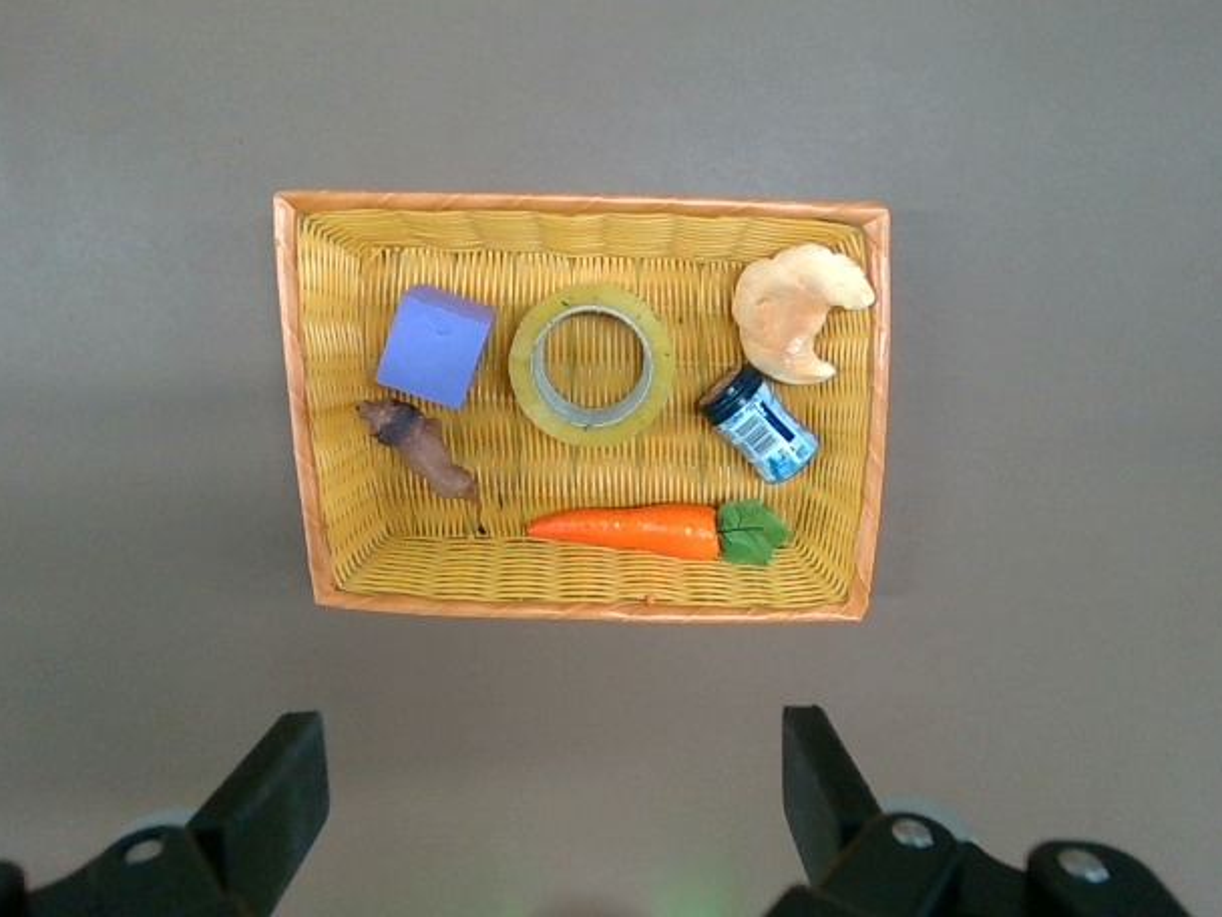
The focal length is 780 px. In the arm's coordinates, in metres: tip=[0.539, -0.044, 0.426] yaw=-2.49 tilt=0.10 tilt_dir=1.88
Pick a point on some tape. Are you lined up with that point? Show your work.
Tape: pixel (569, 423)
Where the gripper would land: (606, 398)
Gap right in the image: about -0.024 m
Gap up in the image: about -0.009 m
Image right, in the arm's axes = (cos(yaw), sin(yaw)) = (cos(-2.49), sin(-2.49)) = (-0.795, -0.606)
Image up, in the arm's axes = (-sin(yaw), cos(yaw)) = (0.606, -0.795)
Move = gap right * image right + gap up * image up = -0.024 * (-0.795, -0.606) + (-0.009) * (0.606, -0.795) = (0.014, 0.022) m
Target = tip + move = (0.539, -0.044) + (0.014, 0.022) = (0.553, -0.022) m
Length of the move = sqrt(0.014^2 + 0.022^2) = 0.026 m
Lined up (within 0.02 m)? 0.026 >= 0.02, so no
